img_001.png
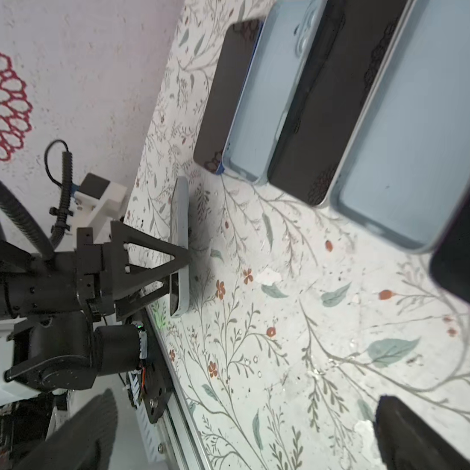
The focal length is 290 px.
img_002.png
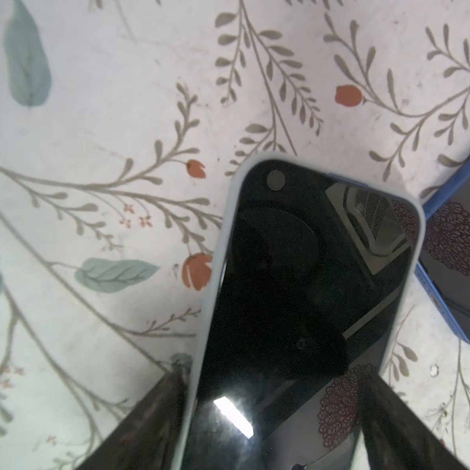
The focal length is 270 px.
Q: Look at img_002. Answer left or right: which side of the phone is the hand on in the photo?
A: Left.
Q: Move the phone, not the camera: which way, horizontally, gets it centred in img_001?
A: Left.
